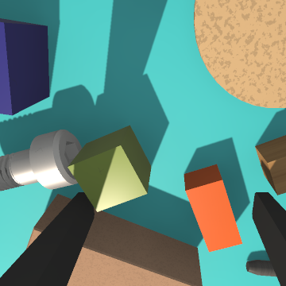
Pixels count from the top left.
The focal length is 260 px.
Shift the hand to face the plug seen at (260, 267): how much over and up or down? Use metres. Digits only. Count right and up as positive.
[+0.063, -0.063]
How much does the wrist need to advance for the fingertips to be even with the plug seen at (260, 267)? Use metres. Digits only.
0.013
